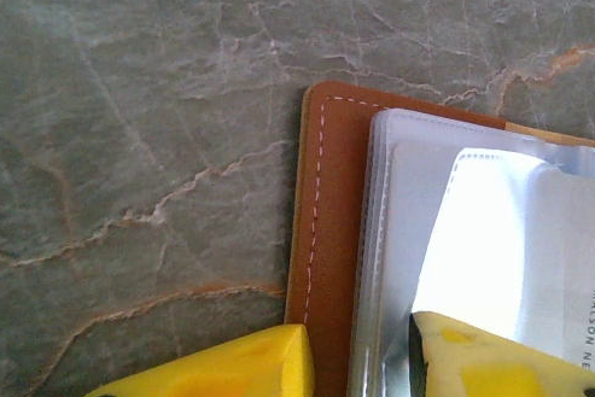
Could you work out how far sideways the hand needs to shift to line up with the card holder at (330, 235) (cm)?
0.6 cm left
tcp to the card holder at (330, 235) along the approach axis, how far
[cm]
1.1 cm
